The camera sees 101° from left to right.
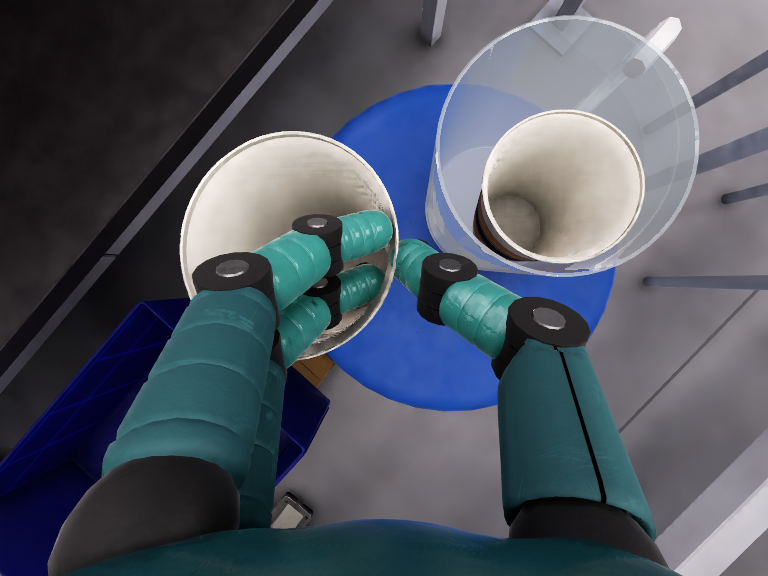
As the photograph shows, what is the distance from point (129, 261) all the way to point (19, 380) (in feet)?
1.559

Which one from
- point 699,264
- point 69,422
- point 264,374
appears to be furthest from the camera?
point 699,264

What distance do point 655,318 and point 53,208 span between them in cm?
121.7

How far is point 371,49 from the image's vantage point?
0.854 meters

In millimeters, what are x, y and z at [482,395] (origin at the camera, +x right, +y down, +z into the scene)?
(95, 104, 308)

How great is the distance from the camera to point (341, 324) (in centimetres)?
16.9

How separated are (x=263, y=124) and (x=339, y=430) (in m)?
0.864

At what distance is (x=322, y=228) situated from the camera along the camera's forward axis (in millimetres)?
99

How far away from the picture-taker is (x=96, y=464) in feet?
1.878

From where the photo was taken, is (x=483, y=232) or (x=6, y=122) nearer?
(x=483, y=232)

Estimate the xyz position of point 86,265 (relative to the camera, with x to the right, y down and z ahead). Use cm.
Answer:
(-37.2, -2.8, 40.0)

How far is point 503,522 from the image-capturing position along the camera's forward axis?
0.874 metres

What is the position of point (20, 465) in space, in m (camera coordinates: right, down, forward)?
(-0.512, 0.250, 0.450)

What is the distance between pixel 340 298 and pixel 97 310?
1.116m

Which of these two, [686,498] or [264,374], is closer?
[264,374]

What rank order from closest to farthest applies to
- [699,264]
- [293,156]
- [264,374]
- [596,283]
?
[264,374], [293,156], [596,283], [699,264]

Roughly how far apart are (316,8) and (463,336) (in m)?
0.748

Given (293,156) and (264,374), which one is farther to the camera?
(293,156)

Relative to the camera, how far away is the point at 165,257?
89.0 centimetres

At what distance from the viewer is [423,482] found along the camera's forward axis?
87.9 centimetres

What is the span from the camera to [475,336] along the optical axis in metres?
0.092

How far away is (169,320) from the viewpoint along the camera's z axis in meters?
0.408

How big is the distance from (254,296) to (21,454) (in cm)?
62.7
